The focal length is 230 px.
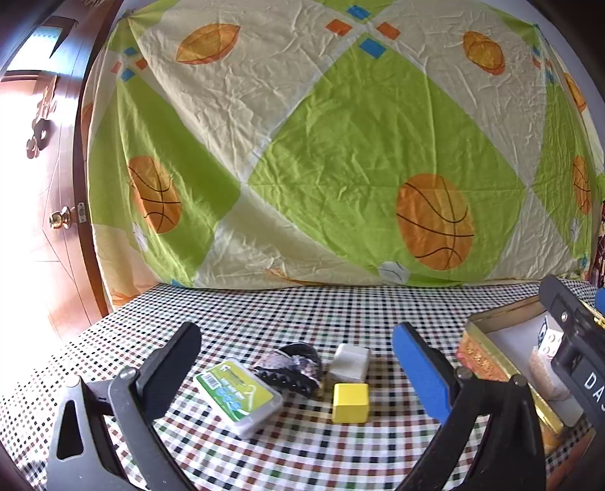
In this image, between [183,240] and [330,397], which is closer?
[330,397]

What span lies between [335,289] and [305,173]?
212mm

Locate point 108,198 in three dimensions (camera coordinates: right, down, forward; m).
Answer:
(-0.450, -0.143, 0.408)

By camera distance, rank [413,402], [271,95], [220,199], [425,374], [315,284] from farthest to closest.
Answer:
[315,284] > [220,199] > [271,95] > [413,402] > [425,374]

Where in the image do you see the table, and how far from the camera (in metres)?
(264, 313), 0.358 metres

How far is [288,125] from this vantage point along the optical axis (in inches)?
12.43

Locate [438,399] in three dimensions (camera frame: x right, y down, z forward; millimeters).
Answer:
(52, 52, 61)

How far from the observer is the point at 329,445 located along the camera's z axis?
140mm

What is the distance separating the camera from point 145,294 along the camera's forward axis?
0.431 m

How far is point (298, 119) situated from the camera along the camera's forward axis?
0.311 meters

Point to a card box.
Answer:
(237, 393)

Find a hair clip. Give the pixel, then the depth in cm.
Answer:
(292, 368), 20.0 cm

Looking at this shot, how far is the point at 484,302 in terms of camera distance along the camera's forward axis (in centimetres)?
30.7

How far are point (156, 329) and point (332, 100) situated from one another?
0.451 meters

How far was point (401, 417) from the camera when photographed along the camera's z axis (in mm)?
155

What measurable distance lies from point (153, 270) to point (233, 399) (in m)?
0.404

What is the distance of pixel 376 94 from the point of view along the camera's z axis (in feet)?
0.920

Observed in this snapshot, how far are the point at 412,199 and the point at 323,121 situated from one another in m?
0.182

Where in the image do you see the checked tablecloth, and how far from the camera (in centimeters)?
(234, 313), 36.0 centimeters

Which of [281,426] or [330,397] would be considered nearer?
[281,426]

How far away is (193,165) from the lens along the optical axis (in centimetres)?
37.0
